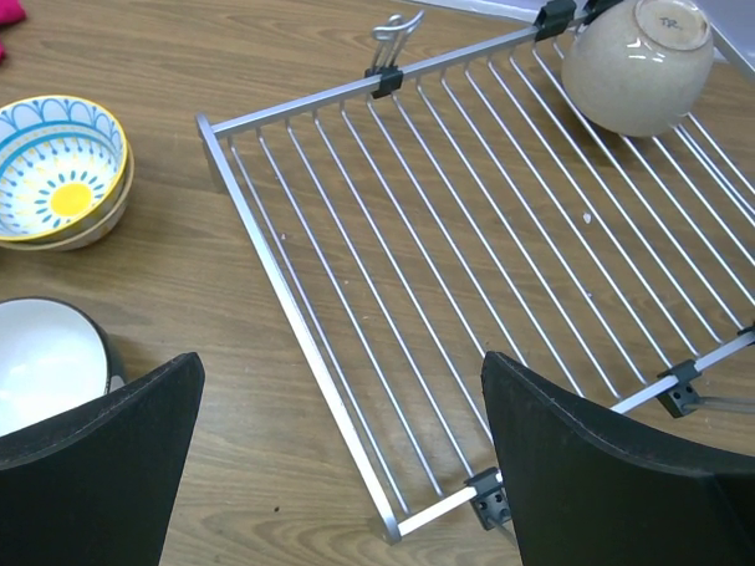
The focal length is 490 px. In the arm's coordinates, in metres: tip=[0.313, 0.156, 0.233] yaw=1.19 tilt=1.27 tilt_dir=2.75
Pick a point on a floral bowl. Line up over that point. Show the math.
Floral bowl: pixel (40, 168)
Where the gripper would land: (337, 425)
Offset right in the image ≈ -0.235 m
Offset up in the image ≈ 0.205 m
Image right, in the arm's axes = (cos(yaw), sin(yaw)) = (cos(1.19), sin(1.19)) = (0.372, 0.928)
Image up, in the arm's axes = (-sin(yaw), cos(yaw)) = (-0.928, 0.372)
Move = offset right × image right + offset up × image up = -0.235 × (0.372, 0.928) + 0.205 × (-0.928, 0.372) = (-0.278, -0.142) m
Target = tip + move = (0.313, 0.156) + (-0.278, -0.142) = (0.035, 0.014) m
Length of the move = √((-0.278)² + (-0.142)²) = 0.312 m
Lined up before the move (within 0.02 m)? 0.312 ≥ 0.02, so no
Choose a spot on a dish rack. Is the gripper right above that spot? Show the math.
Dish rack: pixel (280, 286)
Where the gripper would land: (337, 425)
Offset right in the image ≈ -0.033 m
Offset up in the image ≈ 0.078 m
Image right, in the arm's axes = (cos(yaw), sin(yaw)) = (cos(1.19), sin(1.19)) = (0.372, 0.928)
Image up, in the arm's axes = (-sin(yaw), cos(yaw)) = (-0.928, 0.372)
Move = offset right × image right + offset up × image up = -0.033 × (0.372, 0.928) + 0.078 × (-0.928, 0.372) = (-0.085, -0.002) m
Target = tip + move = (0.313, 0.156) + (-0.085, -0.002) = (0.228, 0.154) m
Length of the move = √((-0.085)² + (-0.002)²) = 0.085 m
Lined up (within 0.02 m)? 0.085 ≥ 0.02, so no
